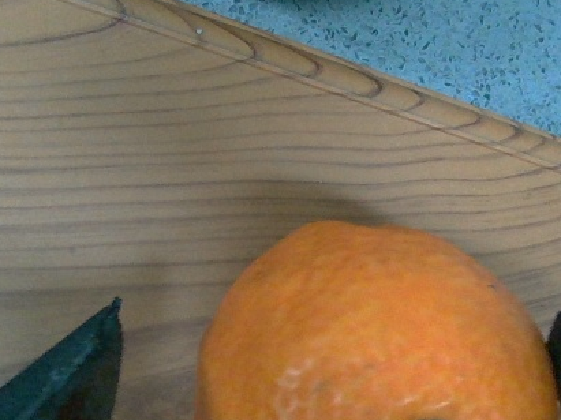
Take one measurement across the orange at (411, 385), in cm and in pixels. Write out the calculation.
True size ≈ 6.2 cm
Edge pixels: (197, 385), (556, 385)
Size in the image = 556 - 197 = 359 px
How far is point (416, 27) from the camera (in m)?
0.182
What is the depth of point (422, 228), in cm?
16.5
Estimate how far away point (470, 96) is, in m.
0.183
